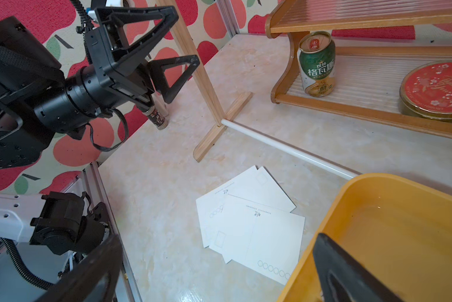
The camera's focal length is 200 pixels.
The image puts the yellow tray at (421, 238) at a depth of 24 centimetres.
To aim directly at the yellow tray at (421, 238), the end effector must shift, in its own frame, down.
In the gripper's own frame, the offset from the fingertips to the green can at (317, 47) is 18 centimetres right, 6 centimetres up and 32 centimetres forward.
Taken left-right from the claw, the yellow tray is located 25 centimetres right.
